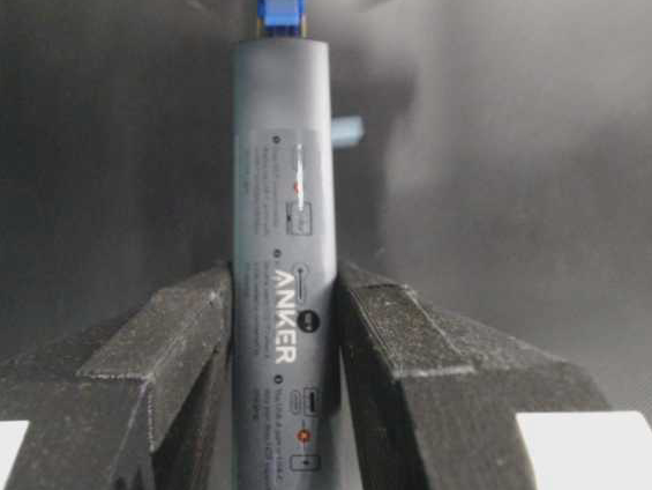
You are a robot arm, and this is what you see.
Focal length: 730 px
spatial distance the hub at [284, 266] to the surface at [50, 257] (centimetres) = 6.0
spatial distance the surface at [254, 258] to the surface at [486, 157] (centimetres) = 6.2
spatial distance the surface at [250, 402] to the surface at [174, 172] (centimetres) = 5.8
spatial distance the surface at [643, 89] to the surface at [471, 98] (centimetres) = 3.9
